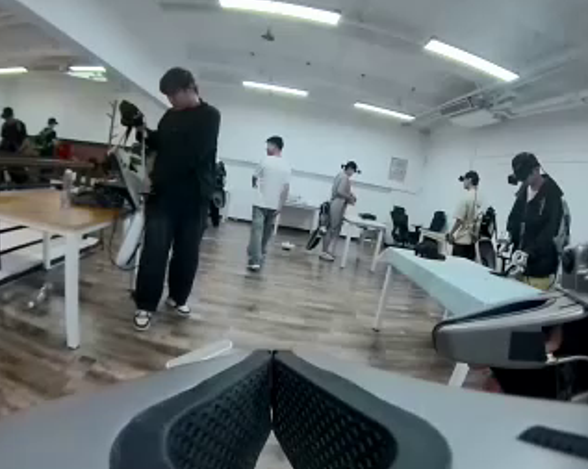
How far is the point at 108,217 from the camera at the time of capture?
1515mm

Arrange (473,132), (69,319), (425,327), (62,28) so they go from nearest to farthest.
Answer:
(69,319), (62,28), (425,327), (473,132)

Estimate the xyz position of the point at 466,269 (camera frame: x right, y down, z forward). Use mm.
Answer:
(1320, 281, 1997)

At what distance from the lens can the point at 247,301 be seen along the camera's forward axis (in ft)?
8.38

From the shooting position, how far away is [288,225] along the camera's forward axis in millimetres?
6329

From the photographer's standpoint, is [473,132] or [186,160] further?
[473,132]

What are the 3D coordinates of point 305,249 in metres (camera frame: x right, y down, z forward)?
(0.204, 0.271, 5.082)

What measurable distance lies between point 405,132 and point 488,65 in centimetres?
369.6

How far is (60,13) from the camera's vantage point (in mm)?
1463

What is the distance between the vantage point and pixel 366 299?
10.565 feet

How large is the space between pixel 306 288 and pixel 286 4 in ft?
9.85

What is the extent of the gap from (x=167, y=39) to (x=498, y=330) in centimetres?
516.4

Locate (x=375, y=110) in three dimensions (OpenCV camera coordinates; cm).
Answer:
(167.8, -248.2, 527.0)

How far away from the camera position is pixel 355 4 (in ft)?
9.48

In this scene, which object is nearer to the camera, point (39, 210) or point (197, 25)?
point (39, 210)

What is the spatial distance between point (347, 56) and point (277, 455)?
197.79 inches

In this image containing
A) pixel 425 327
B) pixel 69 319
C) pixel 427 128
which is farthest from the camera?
pixel 427 128

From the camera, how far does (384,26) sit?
127.08 inches

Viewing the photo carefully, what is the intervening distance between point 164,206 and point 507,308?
194.9cm

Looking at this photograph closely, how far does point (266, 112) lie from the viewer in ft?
19.11

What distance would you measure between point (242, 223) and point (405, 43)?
4.65 meters

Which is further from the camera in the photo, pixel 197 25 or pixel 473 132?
pixel 473 132

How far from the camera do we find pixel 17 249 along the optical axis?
177.1 centimetres
